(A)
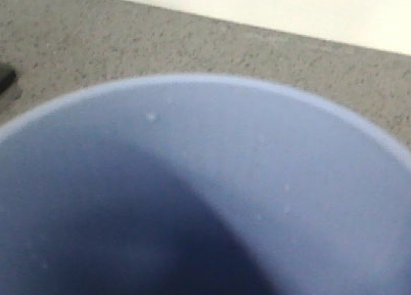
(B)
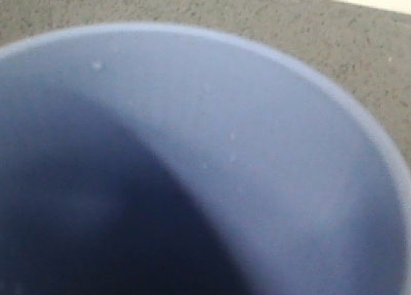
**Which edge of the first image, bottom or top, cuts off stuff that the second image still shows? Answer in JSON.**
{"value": "bottom"}

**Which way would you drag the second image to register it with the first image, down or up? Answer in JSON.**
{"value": "down"}

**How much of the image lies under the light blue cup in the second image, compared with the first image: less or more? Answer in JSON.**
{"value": "more"}

